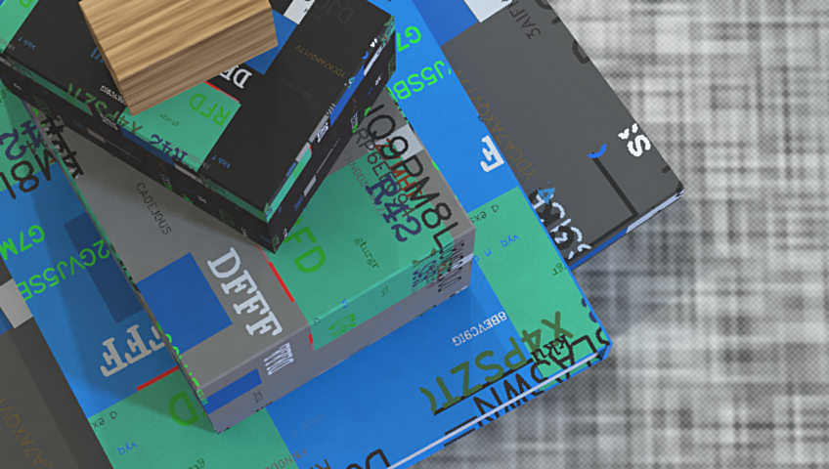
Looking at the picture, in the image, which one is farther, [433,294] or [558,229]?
[558,229]

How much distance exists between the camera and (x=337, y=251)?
0.69 metres

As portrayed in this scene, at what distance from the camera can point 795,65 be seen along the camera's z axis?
827 mm

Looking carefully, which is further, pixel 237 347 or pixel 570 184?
pixel 570 184

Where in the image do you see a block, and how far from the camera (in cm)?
(175, 42), 61.9 cm

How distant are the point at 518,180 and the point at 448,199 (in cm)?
11.2

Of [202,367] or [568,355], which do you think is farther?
[568,355]

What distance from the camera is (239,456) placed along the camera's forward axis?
0.76m

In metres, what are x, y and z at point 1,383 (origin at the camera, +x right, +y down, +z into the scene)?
(-0.135, 0.049, 0.787)

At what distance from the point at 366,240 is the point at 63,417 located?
0.487 ft

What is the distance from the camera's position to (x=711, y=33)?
830 mm

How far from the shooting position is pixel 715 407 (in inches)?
31.47

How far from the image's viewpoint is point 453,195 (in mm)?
694

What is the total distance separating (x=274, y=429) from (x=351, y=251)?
0.09 m

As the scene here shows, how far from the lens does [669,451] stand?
796 millimetres

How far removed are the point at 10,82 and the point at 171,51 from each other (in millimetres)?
86

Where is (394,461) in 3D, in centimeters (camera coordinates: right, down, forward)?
(-0.6, 7.1, 75.6)

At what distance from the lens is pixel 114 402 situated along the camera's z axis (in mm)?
760
